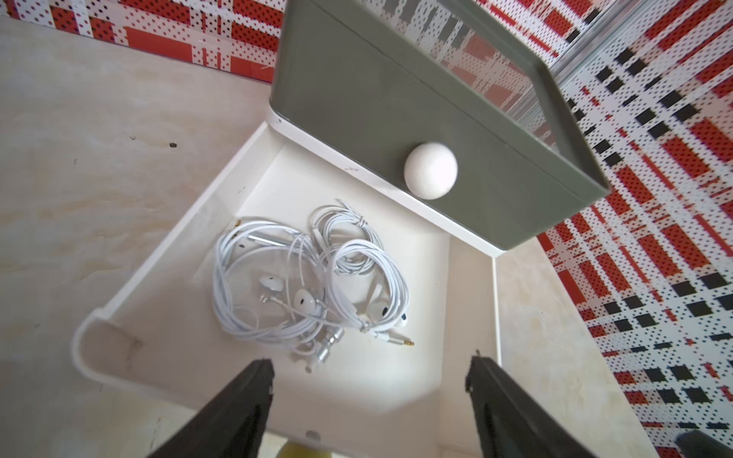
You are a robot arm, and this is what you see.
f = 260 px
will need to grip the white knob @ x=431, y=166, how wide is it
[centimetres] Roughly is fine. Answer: 3 cm
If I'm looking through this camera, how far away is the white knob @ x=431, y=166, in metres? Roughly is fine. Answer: 0.13 m
